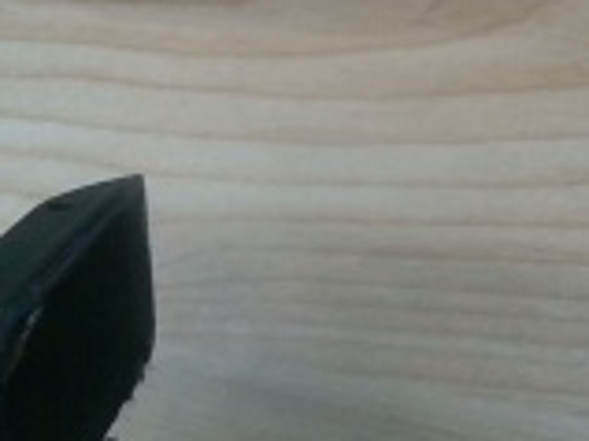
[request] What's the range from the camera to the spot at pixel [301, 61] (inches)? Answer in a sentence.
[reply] From the viewpoint of this photo, the spot at pixel [301, 61] is 6.0 inches away.
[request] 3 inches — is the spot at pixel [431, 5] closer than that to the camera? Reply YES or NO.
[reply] NO
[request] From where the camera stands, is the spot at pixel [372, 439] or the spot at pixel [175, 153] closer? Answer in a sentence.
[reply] Measured from the camera, the closer of the spot at pixel [372, 439] and the spot at pixel [175, 153] is the spot at pixel [372, 439].
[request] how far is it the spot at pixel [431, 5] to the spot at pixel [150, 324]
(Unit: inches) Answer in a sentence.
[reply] Measured in 3D, the distance from the spot at pixel [431, 5] to the spot at pixel [150, 324] is 3.6 inches.
